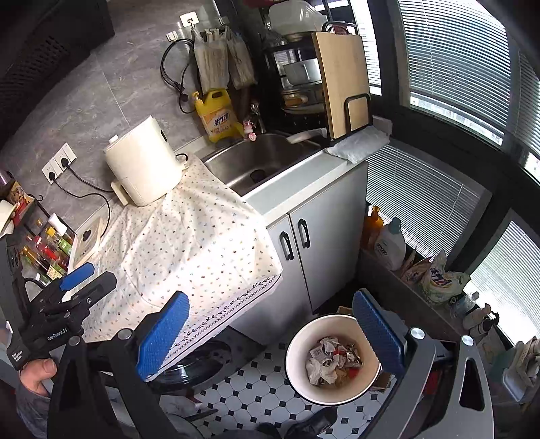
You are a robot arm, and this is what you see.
[request] Where along the depth axis is the cutting board @ x=341, y=84, counting from the camera? I need it in millimeters.
[reply] 411 millimetres.
[request] Give me the depth of the spot at x=186, y=378. I need it in millimeters.
[reply] 721 millimetres.
[request] Seen from the camera, which is farther off, the spot at x=280, y=349 or the spot at x=181, y=393?
[reply] The spot at x=280, y=349.
[request] Tell me how far into the scene the spot at x=211, y=133 sits, measured from the camera. I need it in millimeters.
[reply] 755 millimetres.
[request] From this vantage point, how far off is the spot at x=372, y=86? I need it in millimeters.
[reply] 483 millimetres.
